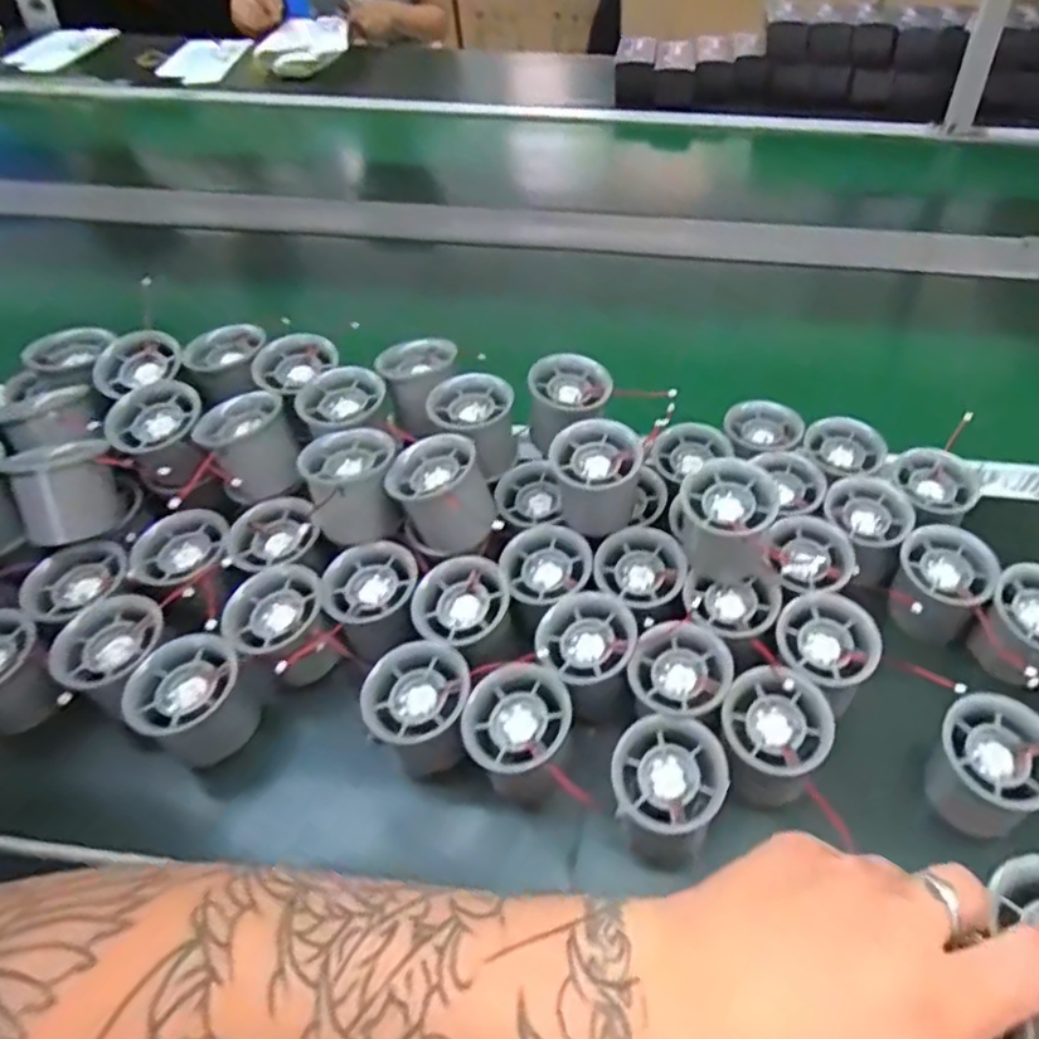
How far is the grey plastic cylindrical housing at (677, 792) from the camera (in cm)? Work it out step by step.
Edges: (669, 716), (669, 870)
True size ~ 8.2 cm
Size in the image = 870 - 716 = 154 px
Focal length ~ 750 px
Distance from the camera = focal length * true size / size in the image = 750 * 8.2 / 154 = 39.9 cm
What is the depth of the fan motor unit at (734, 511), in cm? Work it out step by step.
Edges: (728, 456), (728, 579)
True size ~ 7.6 cm
Size in the image = 579 - 456 = 123 px
Distance from the camera = focal length * true size / size in the image = 750 * 7.6 / 123 = 46.3 cm
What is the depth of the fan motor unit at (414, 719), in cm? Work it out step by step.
Edges: (418, 640), (418, 781)
True size ~ 8.1 cm
Size in the image = 781 - 640 = 141 px
Distance from the camera = focal length * true size / size in the image = 750 * 8.1 / 141 = 43.1 cm
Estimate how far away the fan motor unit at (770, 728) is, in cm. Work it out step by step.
Edges: (777, 665), (777, 809)
True size ~ 7.8 cm
Size in the image = 809 - 665 = 144 px
Distance from the camera = focal length * true size / size in the image = 750 * 7.8 / 144 = 40.6 cm
